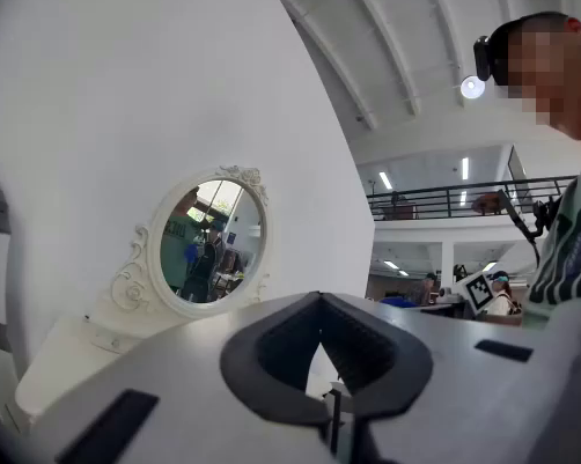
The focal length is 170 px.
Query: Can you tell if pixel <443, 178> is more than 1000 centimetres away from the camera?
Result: no
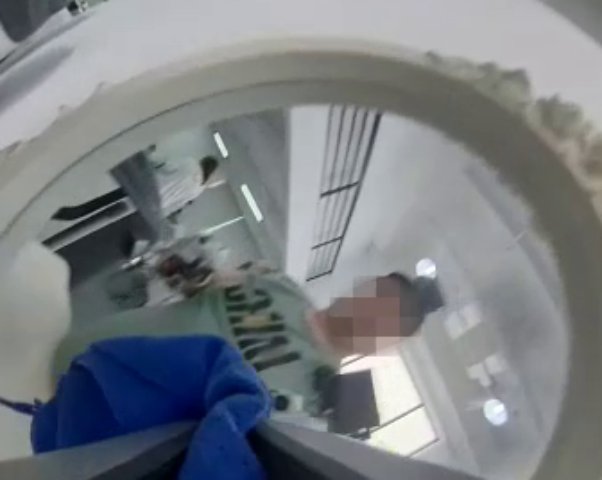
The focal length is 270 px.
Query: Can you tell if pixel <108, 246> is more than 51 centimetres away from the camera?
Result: yes
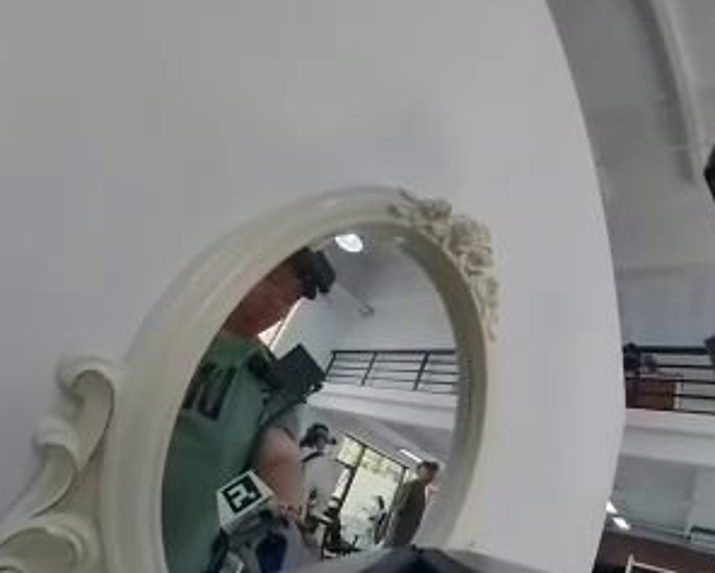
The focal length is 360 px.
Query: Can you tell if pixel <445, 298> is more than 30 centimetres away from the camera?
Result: yes
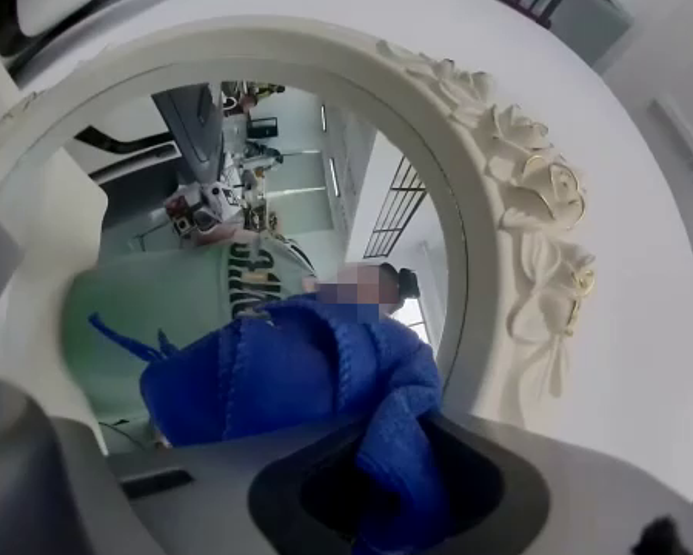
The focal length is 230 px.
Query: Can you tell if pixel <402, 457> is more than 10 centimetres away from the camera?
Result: no
